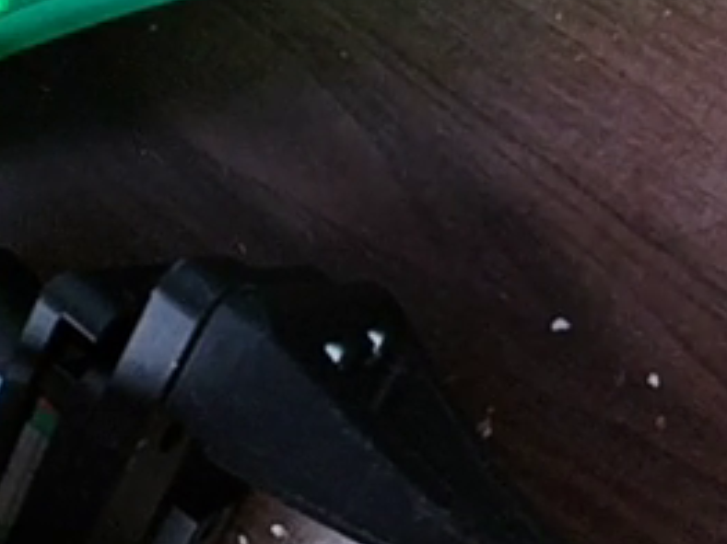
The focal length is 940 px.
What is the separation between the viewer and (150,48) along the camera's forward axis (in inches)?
9.48

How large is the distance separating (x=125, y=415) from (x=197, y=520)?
6.1 centimetres

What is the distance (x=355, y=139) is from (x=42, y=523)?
107mm

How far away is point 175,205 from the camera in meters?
0.228

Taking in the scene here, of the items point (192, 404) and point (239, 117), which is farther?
point (239, 117)

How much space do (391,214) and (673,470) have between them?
0.079m

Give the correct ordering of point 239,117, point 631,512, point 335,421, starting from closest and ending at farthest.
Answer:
1. point 335,421
2. point 631,512
3. point 239,117

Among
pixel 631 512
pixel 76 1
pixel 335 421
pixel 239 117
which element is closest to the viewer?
pixel 335 421

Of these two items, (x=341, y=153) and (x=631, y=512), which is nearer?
(x=631, y=512)

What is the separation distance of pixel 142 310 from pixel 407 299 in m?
0.069

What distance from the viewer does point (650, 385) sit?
0.560ft

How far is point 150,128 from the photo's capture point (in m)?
0.236

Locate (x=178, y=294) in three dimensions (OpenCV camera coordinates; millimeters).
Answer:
(-26, 3, 132)

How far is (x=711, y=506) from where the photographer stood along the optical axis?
16.2cm

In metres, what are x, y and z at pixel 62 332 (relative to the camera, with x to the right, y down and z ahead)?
(-0.047, 0.010, 0.140)

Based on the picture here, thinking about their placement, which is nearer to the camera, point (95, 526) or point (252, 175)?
point (95, 526)

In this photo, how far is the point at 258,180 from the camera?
0.715 ft

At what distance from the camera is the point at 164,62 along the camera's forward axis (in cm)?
23.8

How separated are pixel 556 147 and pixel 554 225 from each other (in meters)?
0.016

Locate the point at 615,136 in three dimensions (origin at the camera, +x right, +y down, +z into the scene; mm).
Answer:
(50, -27, 180)

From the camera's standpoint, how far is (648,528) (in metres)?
0.167

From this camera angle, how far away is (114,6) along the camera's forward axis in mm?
200

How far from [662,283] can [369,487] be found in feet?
0.243
